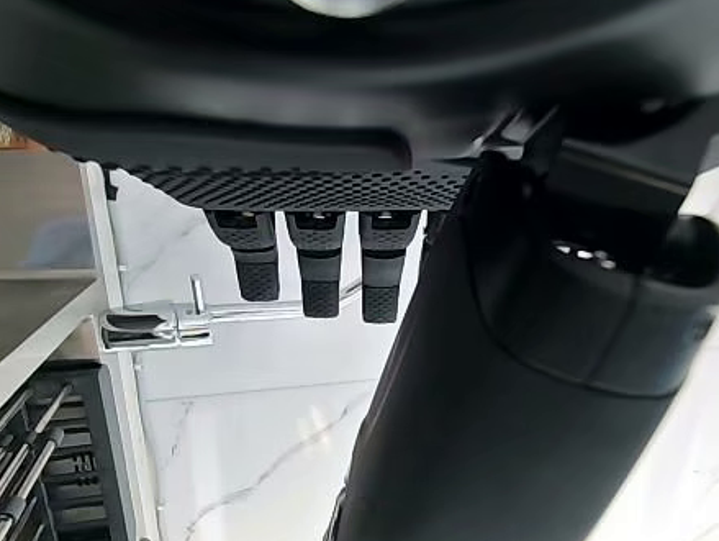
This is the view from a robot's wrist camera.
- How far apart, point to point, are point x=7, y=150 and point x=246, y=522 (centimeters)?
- Around 55.9 cm.
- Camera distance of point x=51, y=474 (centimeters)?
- Around 46.0 cm.
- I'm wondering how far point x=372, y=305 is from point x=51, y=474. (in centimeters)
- Around 43.2 cm.
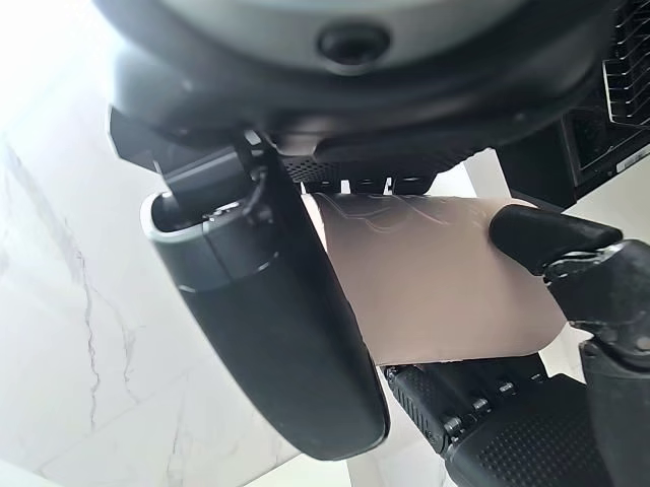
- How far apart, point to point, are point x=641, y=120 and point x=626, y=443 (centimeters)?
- Around 54.8 cm.
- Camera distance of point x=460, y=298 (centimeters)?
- Around 12.6 cm.
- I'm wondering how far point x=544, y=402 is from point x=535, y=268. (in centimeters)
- Around 7.7 cm.
